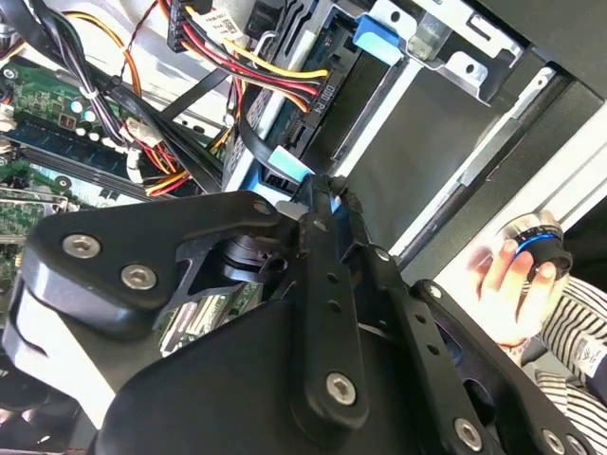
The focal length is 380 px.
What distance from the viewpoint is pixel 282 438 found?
5.9 cm

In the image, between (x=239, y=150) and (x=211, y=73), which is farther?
(x=211, y=73)

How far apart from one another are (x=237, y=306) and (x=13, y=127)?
0.253m

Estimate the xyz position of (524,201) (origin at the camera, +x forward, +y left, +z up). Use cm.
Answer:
(39.0, -23.3, 2.5)

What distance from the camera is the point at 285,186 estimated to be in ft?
0.547

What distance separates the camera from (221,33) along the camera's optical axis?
0.141m

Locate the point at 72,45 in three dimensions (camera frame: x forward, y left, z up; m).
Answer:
(0.192, 0.119, 0.094)

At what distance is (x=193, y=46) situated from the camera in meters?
0.146

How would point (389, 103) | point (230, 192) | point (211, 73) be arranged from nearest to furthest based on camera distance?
point (230, 192) < point (389, 103) < point (211, 73)

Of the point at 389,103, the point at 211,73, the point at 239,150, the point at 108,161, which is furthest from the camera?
the point at 108,161

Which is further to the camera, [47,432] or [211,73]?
[47,432]

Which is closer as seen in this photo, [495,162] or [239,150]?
[495,162]

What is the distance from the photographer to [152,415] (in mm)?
54

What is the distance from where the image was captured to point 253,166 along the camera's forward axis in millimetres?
165

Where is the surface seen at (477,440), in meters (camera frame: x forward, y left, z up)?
(0.063, -0.030, -0.036)

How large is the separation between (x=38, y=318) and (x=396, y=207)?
192mm

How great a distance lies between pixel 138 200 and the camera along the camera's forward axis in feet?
1.018

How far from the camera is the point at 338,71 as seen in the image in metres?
0.133

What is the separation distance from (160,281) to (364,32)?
0.104 meters

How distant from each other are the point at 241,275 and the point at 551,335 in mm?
789

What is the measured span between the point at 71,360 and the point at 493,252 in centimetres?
42.2

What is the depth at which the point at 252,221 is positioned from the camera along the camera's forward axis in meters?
0.108

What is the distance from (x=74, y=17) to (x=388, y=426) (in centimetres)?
28.3
